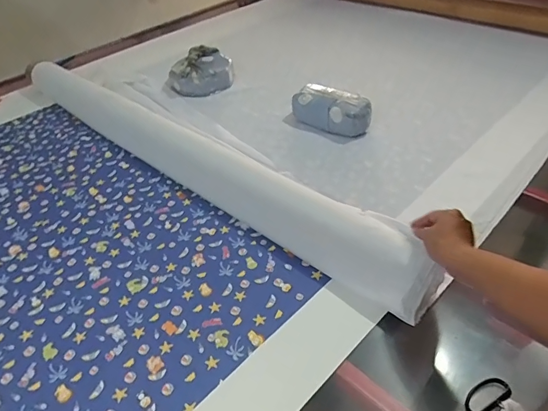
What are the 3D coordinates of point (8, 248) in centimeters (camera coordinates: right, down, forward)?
(-62.2, 10.1, 94.3)

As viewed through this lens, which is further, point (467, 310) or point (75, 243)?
point (75, 243)

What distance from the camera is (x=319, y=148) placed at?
1.168 meters

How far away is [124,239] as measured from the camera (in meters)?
0.938

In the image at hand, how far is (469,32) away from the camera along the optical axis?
1.906 metres

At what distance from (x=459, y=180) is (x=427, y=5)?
1.465 meters

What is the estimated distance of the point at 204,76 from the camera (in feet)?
4.759

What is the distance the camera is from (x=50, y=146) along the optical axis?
4.251 ft

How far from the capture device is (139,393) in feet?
2.146

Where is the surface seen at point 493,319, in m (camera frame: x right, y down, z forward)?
(0.406, 0.210, 0.742)

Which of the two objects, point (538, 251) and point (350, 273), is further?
point (538, 251)

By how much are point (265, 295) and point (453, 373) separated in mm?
399

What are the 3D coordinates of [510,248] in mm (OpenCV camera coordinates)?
(815, 146, 1386)

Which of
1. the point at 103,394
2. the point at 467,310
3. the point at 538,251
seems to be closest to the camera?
the point at 103,394

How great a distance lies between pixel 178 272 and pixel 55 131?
2.811 ft

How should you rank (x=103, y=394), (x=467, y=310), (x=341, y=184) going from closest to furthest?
(x=103, y=394) → (x=467, y=310) → (x=341, y=184)

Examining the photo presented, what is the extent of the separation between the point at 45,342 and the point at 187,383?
0.291 metres

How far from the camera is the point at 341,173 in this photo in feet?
3.512

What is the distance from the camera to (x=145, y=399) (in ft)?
2.118

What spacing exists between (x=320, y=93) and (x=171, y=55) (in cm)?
117.1

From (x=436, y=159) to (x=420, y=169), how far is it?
0.247 feet

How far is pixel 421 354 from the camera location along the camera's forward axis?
791mm
